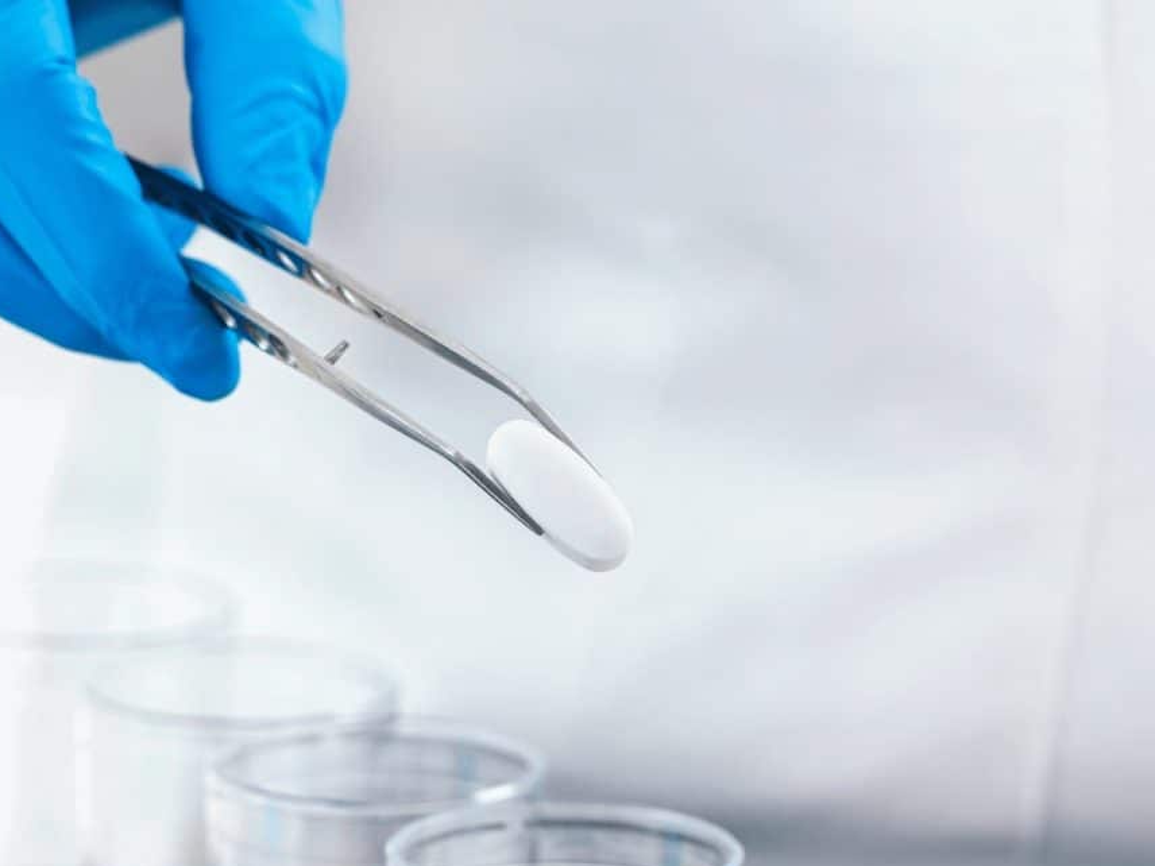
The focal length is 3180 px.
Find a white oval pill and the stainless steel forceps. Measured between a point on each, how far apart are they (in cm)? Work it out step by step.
White oval pill: pixel (560, 494), depth ≈ 37.9 cm
Stainless steel forceps: pixel (351, 298), depth ≈ 39.6 cm
Difference across the image ≈ 3.6 cm
Depth difference = 39.6 − 37.9 = 1.7 cm
Straight-line distance = √(difference across the image² + depth difference²) = √(3.6² + 1.7²) = 4.0 cm
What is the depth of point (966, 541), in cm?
49.0
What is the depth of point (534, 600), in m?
0.504
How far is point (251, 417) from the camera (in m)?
0.506
